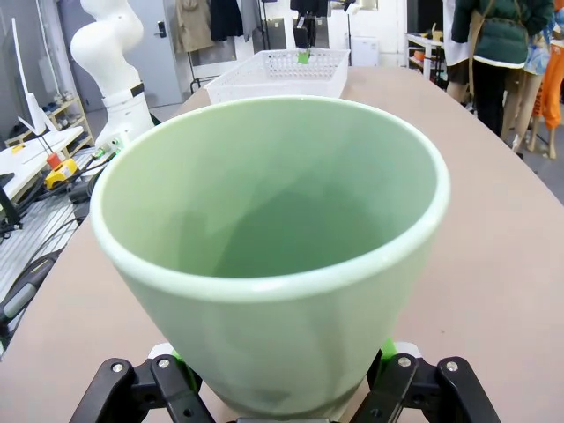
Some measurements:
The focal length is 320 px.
### distance camera the spot at <45, 151>
Measure in inches. A rough figure will do. Digits only.
34

### The spot at <507, 328> is how far from the camera (inches)? A rough figure will do. Digits only.
7

### Is the spot at <58, 120> nearer the camera than the spot at <431, 291>, or is it the reverse?
spot at <431, 291>

### What depth would a depth sensor at the camera report for the spot at <64, 382> (inches)? A rough figure will do. Digits only.
7

